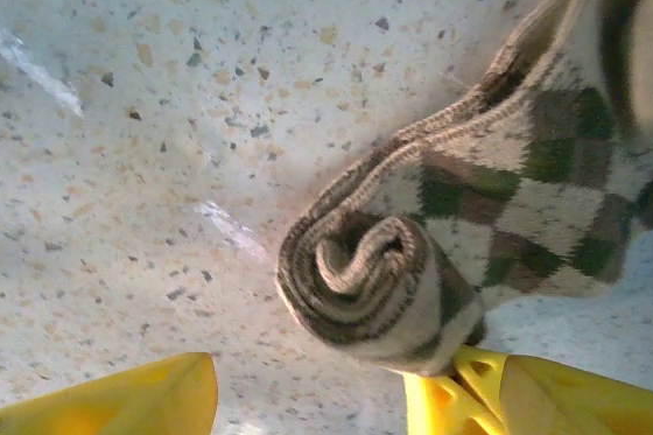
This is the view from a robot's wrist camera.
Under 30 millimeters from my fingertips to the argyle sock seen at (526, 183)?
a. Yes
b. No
b
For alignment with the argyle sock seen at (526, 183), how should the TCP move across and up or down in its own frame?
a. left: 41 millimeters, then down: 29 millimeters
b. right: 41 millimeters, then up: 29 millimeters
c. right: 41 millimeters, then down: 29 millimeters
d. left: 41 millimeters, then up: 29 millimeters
b
